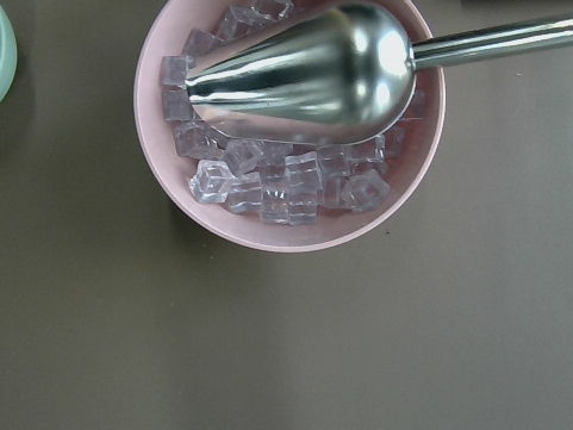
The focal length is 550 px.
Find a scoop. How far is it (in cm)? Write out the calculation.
Position in the image: (327, 76)
Endpoints: (364, 2), (404, 110)
Size in the image = sqrt((404 - 364)^2 + (110 - 2)^2) = 115 px
Physical size ≈ 7.1 cm
Depth = focal length * physical size / size in the image = 550 * 7.1 / 115 = 34.0 cm
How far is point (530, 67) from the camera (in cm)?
44.2
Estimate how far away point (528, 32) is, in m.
0.320
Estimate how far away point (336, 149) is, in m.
0.379
